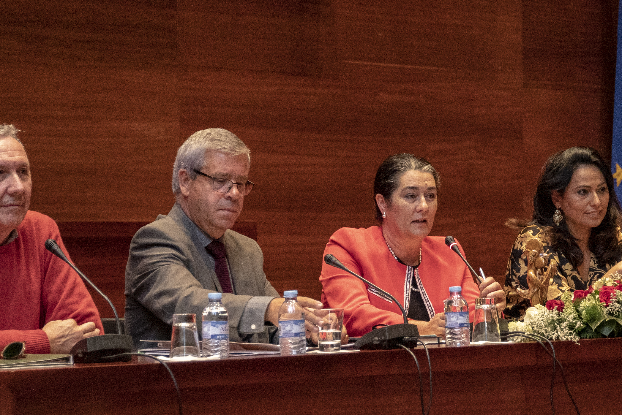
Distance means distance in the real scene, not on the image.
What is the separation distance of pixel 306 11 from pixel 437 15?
0.67 metres

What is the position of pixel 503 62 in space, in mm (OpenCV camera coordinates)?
(831, -627, 6497)

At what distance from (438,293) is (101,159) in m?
1.90

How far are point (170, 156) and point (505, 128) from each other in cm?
165

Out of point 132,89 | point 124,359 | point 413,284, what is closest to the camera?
point 124,359

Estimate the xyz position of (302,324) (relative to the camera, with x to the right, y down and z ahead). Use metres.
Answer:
(-0.02, 0.23, 2.93)

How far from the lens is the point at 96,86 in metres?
5.35

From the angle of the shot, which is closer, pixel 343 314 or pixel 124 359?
pixel 124 359

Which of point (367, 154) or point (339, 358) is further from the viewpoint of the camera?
point (367, 154)

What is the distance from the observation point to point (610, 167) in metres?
6.59

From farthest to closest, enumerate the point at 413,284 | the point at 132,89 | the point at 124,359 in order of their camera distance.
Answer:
the point at 132,89
the point at 413,284
the point at 124,359

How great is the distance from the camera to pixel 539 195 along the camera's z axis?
162 inches

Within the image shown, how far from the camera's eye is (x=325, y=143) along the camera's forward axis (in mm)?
5949

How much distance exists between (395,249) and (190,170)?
0.63m

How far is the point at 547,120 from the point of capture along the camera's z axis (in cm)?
663

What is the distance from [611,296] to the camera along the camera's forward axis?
326 centimetres

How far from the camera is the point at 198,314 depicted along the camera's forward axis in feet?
10.4

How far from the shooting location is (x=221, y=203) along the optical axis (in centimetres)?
339

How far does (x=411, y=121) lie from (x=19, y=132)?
1.78 meters

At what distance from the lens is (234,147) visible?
3379 millimetres

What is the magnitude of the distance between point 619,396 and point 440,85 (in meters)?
3.15

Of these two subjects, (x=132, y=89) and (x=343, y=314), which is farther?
(x=132, y=89)

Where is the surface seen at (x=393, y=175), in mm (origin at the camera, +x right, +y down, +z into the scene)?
(205, -78, 3719)
